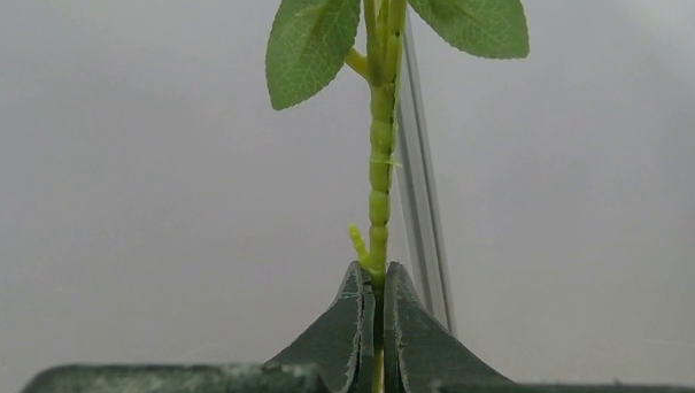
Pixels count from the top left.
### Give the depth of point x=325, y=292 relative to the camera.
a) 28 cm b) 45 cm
b

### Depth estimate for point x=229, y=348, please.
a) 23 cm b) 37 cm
b

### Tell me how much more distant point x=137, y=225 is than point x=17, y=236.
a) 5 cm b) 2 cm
a

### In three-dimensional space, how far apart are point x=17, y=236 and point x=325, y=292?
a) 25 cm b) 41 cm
a

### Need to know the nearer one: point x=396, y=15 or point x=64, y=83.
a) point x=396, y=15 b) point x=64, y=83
a

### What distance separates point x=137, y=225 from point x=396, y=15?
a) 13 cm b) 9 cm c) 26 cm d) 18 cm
c

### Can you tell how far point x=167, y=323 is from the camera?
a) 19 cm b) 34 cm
b

